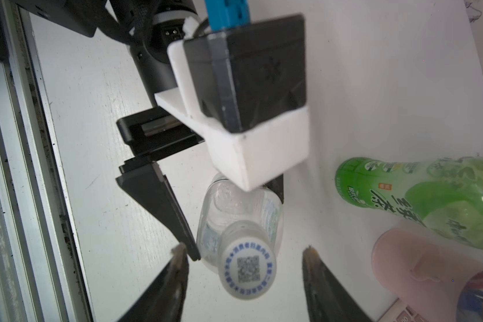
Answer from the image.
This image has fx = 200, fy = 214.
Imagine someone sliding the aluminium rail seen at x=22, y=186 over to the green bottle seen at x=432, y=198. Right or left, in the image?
right

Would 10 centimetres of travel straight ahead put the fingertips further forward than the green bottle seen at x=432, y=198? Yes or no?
Yes

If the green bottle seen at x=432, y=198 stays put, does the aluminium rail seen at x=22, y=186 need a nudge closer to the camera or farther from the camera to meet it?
closer

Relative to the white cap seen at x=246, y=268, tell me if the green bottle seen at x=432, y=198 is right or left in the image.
right

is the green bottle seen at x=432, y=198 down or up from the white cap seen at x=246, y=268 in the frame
up

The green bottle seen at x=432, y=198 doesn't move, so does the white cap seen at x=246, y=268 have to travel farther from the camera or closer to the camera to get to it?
farther

